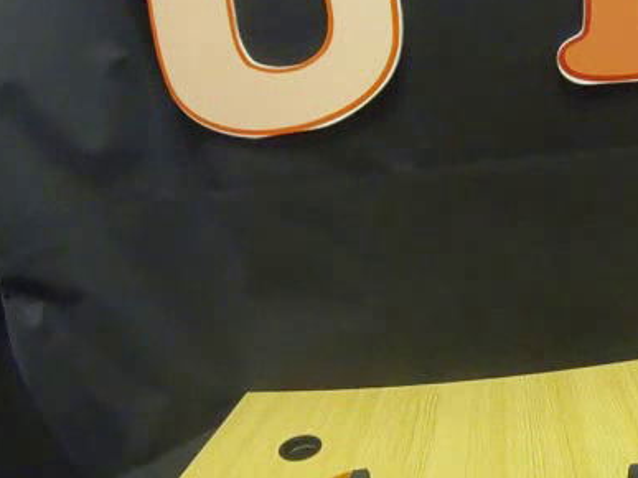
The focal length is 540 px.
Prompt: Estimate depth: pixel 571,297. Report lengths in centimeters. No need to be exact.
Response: About 49 centimeters from the camera.

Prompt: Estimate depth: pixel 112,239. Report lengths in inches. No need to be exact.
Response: Looks like 24 inches.

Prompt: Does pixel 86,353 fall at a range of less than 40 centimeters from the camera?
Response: No.

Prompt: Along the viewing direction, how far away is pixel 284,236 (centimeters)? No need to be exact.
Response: Maybe 55 centimeters.

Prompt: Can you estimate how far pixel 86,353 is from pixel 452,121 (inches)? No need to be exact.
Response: Roughly 21 inches in a straight line.

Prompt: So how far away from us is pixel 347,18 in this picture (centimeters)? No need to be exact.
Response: I'd estimate 44 centimeters.

